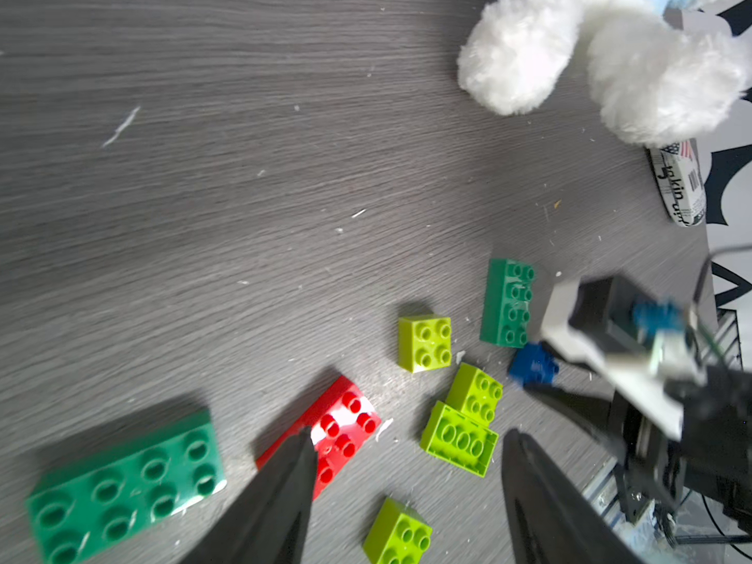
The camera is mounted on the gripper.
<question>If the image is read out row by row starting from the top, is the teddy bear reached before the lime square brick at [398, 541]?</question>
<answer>yes</answer>
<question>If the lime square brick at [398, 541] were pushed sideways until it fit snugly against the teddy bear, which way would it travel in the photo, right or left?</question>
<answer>right</answer>
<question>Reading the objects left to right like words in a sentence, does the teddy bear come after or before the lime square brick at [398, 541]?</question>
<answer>after</answer>
